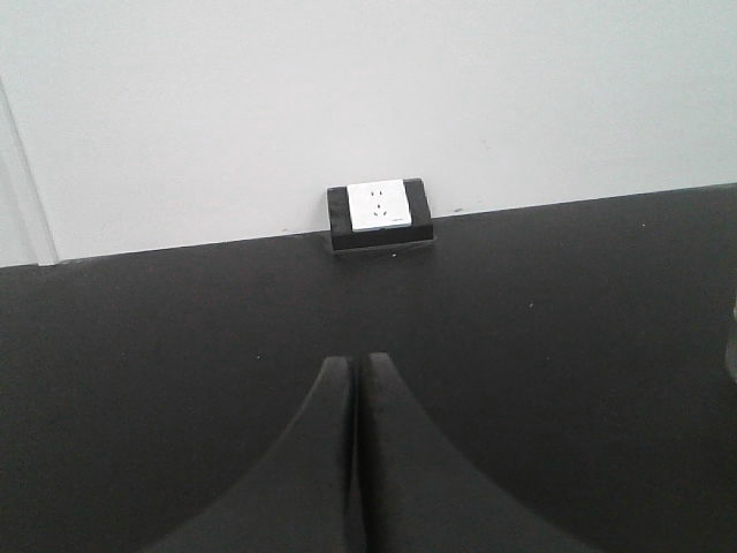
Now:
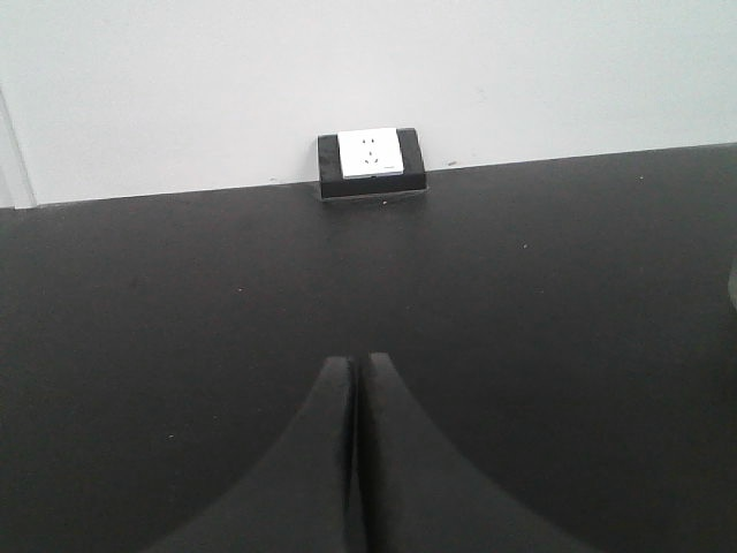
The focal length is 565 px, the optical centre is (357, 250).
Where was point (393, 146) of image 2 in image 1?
[400, 198]
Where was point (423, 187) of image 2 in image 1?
[430, 237]
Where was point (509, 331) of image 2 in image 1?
[516, 399]
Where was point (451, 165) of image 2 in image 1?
[458, 211]
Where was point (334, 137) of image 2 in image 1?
[343, 190]
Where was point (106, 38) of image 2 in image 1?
[124, 104]
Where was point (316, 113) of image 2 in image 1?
[325, 166]
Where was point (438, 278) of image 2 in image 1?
[447, 340]
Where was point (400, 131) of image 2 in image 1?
[406, 182]
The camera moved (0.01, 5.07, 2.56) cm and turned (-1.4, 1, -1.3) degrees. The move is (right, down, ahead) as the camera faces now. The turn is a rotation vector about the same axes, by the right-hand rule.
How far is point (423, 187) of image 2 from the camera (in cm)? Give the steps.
In image 1: (430, 237)
Lens distortion: small
Corrected for the turn = (430, 237) rotated by (1.4, -1, 1.3) degrees = (420, 225)
Shift in y = 225 - 187 = 38 px
Pixels from centre = 225 - 250 = -25 px
Depth = (focal length · move down - pixels from centre · move ahead) / shift = (565 · 5.07 - (-25) · 2.56) / 38 = (2864.55 - (-64)) / 38 = 2928.55 / 38 = 77.1 cm
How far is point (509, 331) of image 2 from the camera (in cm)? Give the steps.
In image 1: (516, 399)
Lens distortion: small
Corrected for the turn = (516, 399) rotated by (1.4, -1, 1.3) degrees = (501, 387)
Shift in y = 387 - 331 = 56 px
Pixels from centre = 387 - 250 = 137 px
Depth = (focal length · move down - pixels from centre · move ahead) / shift = (565 · 5.07 - 137 · 2.56) / 56 = (2864.55 - 350.72) / 56 = 2513.83 / 56 = 44.9 cm
